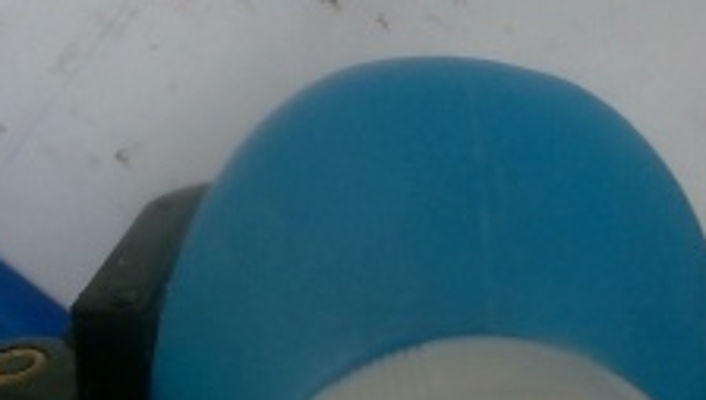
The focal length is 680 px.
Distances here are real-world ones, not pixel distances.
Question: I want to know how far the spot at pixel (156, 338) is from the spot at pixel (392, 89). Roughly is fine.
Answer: 4 centimetres

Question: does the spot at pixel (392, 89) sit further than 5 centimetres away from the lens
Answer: Yes

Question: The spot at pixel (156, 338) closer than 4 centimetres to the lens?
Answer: No

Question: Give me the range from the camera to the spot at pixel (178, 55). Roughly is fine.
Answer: 30 centimetres

